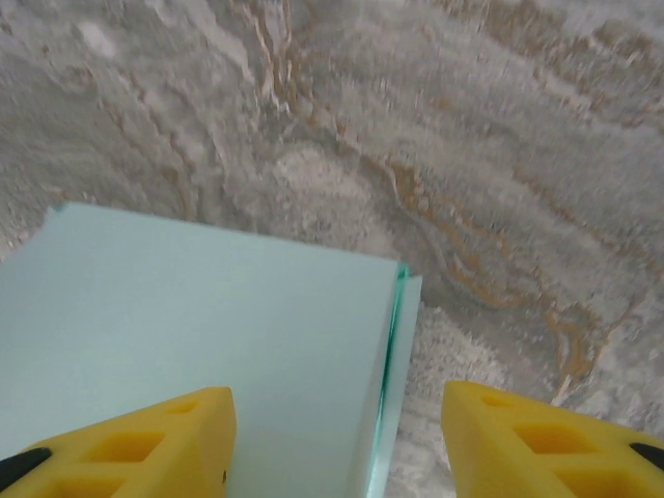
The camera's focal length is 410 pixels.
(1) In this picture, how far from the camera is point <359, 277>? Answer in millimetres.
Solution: 141 millimetres from the camera.
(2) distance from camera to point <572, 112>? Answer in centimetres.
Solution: Approximately 18.2 centimetres.
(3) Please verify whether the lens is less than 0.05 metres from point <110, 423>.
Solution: No.
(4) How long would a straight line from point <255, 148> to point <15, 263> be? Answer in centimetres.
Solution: About 11.2 centimetres.
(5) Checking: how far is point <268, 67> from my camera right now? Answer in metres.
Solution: Somewhere near 0.210 metres.
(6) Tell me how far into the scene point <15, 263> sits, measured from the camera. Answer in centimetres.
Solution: About 14.7 centimetres.
